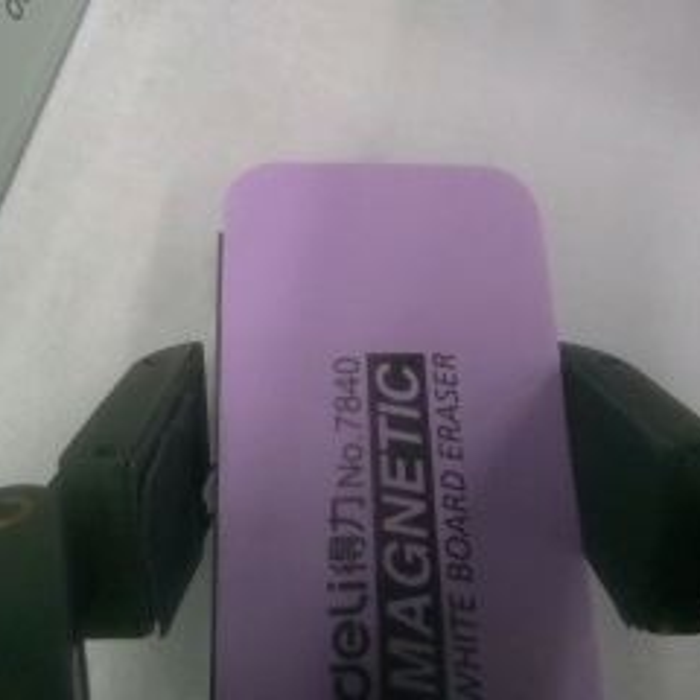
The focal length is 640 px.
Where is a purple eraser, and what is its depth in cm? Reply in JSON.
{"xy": [403, 567], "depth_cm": 7.5}
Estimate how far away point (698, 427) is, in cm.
6.9
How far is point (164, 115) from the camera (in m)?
0.133
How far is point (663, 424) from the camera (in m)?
0.069
